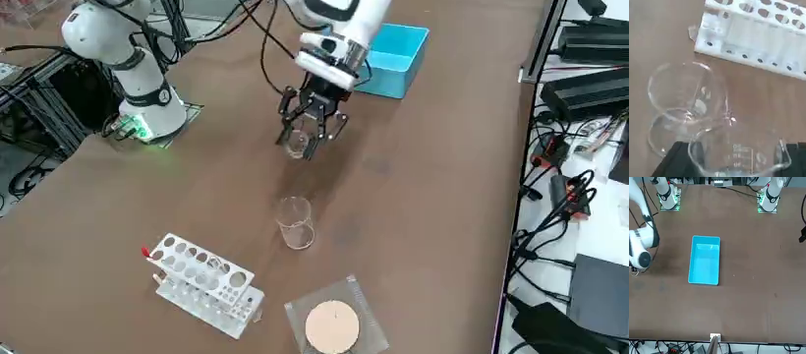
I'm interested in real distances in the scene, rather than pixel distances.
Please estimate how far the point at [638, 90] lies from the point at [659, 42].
About 0.096 m.
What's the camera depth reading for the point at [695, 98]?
About 0.397 m.
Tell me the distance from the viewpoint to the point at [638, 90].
About 0.385 m.
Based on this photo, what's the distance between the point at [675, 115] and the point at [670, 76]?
About 0.065 m.
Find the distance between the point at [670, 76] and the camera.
About 0.410 m.
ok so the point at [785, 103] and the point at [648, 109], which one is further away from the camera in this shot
The point at [785, 103].
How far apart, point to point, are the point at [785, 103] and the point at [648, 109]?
About 0.204 m.
